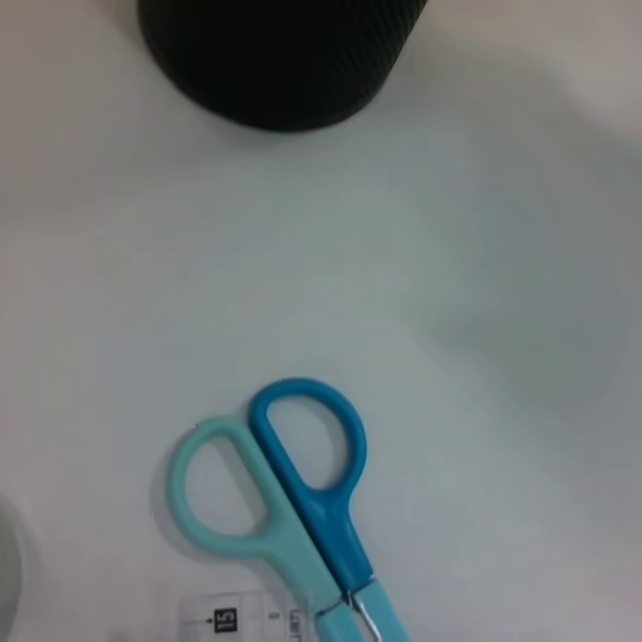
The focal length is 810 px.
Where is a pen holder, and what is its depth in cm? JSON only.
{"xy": [284, 66], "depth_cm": 21.1}
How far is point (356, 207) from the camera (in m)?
0.236
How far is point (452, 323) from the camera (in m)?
0.232
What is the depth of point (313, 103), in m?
0.227
